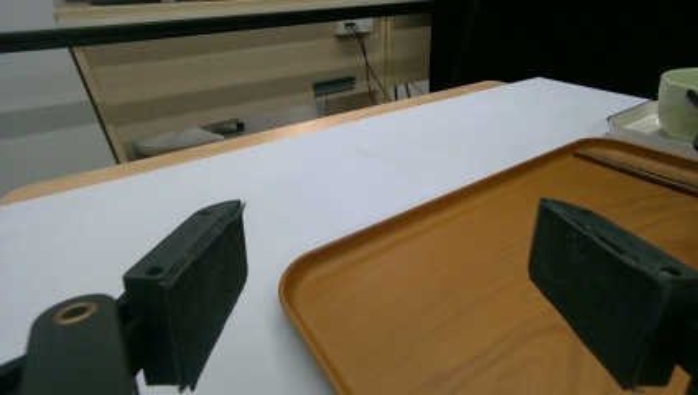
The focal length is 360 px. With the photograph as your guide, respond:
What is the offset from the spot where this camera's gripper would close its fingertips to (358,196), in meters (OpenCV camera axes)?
(-0.002, -0.006, 0.202)

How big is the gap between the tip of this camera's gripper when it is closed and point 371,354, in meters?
0.10

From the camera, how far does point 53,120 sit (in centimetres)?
108.9

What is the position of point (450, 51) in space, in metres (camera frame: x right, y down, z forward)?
(0.408, -0.579, 1.420)

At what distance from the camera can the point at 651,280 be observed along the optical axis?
0.200ft

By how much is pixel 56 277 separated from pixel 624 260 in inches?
11.97

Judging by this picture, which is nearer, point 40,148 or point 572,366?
point 572,366

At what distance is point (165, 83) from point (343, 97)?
0.76 meters

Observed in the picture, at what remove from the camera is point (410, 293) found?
0.21 meters

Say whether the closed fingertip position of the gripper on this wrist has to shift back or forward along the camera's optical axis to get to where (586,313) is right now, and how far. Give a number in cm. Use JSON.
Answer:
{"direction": "back", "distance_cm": 3.5}

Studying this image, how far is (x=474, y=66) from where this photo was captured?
56.09 inches

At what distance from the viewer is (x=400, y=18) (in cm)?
156.7

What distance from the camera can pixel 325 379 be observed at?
0.17 meters

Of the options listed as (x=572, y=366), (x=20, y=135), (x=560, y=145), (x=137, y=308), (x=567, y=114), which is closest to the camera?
(x=137, y=308)

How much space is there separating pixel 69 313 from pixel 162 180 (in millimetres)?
328

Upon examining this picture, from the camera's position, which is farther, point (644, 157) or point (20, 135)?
point (20, 135)

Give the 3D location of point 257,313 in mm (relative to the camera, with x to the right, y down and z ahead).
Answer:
(-52, 68, 206)

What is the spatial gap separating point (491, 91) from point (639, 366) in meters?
0.59

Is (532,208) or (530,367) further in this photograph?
(532,208)

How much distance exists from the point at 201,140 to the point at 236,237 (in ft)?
6.12

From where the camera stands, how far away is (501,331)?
18.6cm

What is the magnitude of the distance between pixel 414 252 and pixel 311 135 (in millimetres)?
250

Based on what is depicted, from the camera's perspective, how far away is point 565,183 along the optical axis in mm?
316

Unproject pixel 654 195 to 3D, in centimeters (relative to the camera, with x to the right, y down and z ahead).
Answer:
(25.4, -0.1, 29.4)

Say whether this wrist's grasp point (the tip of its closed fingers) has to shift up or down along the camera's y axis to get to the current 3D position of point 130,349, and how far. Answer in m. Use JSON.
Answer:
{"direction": "down", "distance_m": 0.020}

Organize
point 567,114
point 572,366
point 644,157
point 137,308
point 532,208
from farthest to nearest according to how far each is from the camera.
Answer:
point 567,114, point 644,157, point 532,208, point 572,366, point 137,308

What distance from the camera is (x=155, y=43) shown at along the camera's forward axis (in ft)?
3.82
